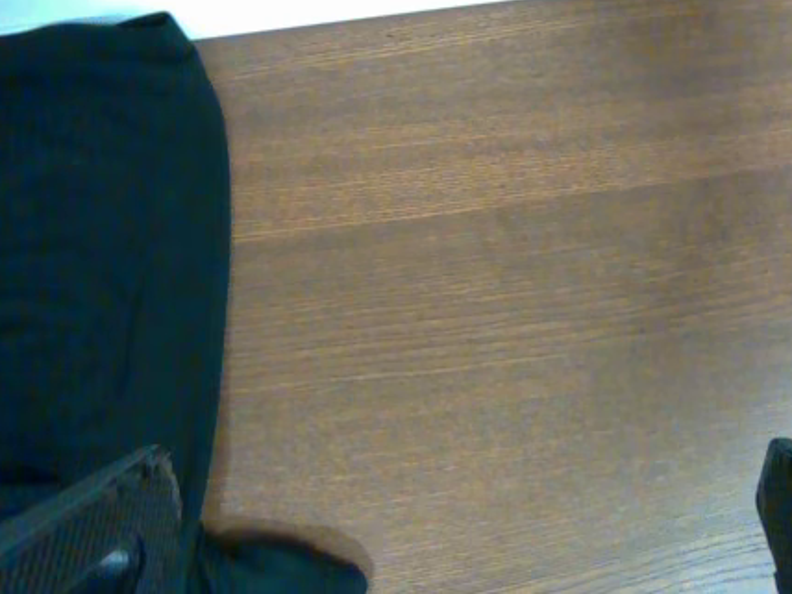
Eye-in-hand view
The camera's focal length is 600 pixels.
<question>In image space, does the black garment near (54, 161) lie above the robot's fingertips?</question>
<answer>yes</answer>
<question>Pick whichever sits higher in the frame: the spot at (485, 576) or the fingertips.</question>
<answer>the fingertips</answer>
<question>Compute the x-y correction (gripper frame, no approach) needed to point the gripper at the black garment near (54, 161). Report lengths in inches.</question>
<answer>left by 10.9 in and down by 1.6 in</answer>
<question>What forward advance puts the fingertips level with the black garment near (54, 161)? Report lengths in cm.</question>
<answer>31.1 cm</answer>
